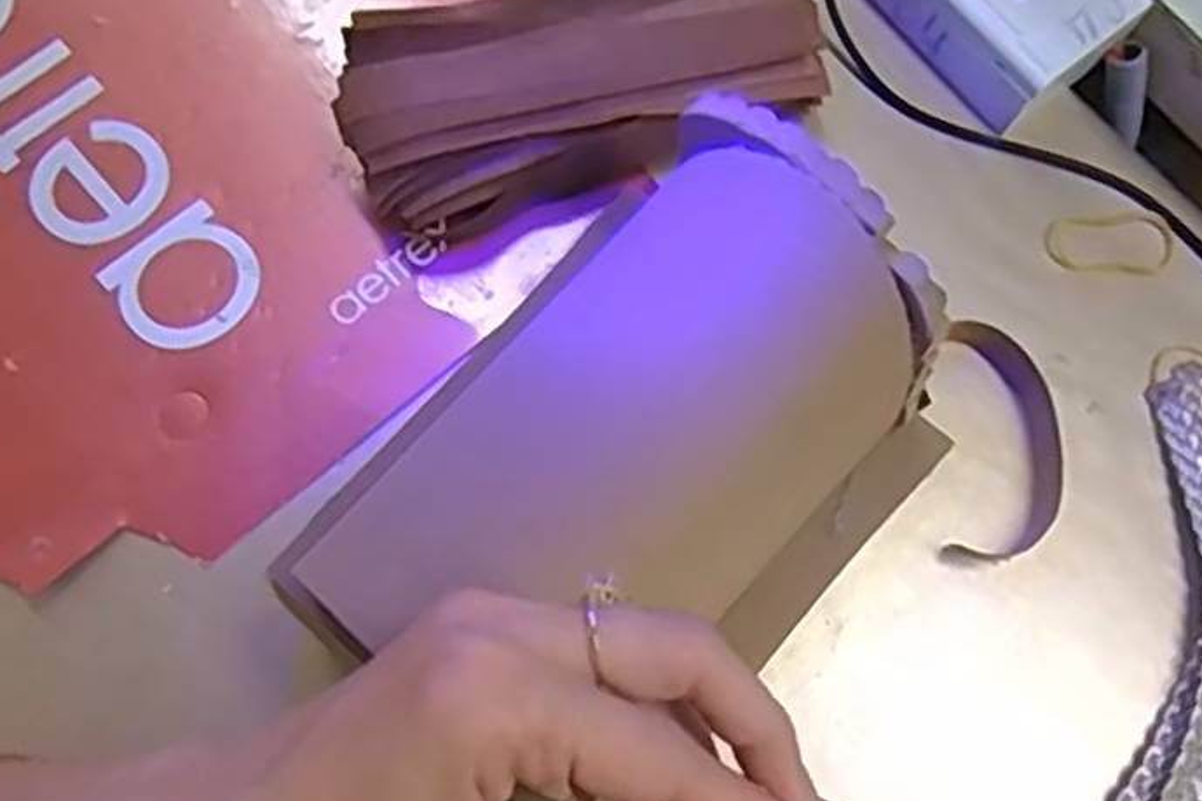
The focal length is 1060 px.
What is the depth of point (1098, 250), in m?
0.446
